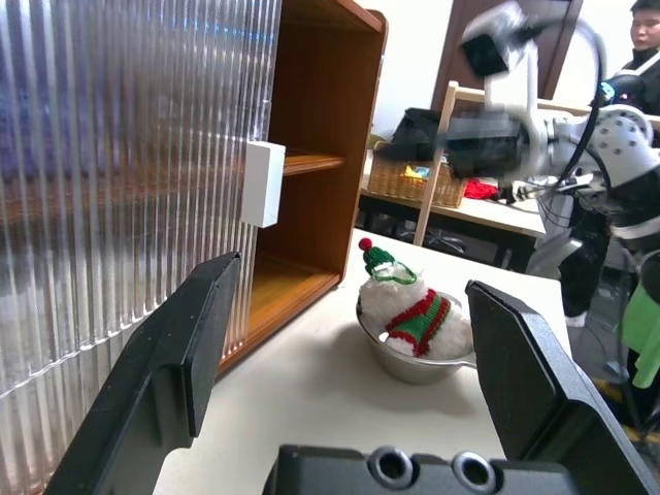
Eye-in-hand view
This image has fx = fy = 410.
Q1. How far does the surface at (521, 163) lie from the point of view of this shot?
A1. 310 millimetres

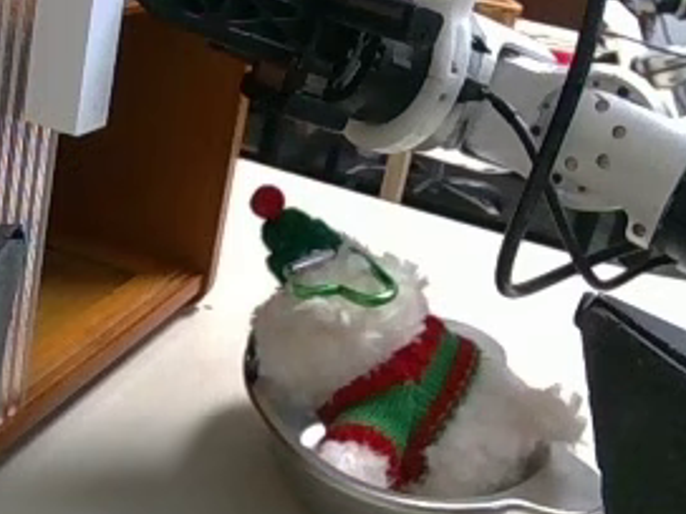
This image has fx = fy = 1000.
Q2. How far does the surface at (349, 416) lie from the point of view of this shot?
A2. 368 millimetres

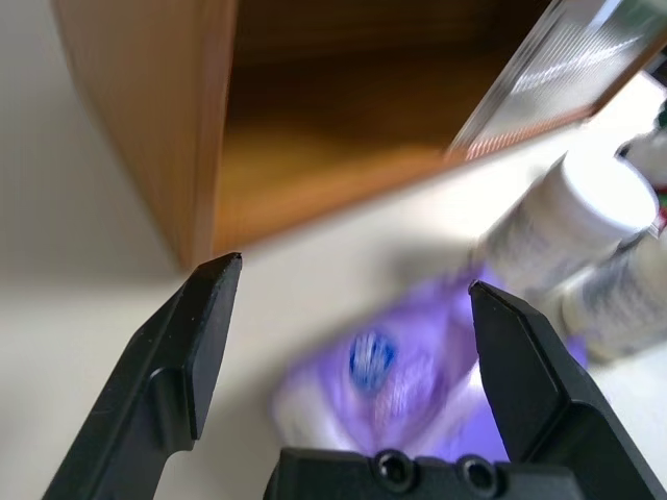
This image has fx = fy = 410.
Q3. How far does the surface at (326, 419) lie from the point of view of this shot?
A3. 157 millimetres

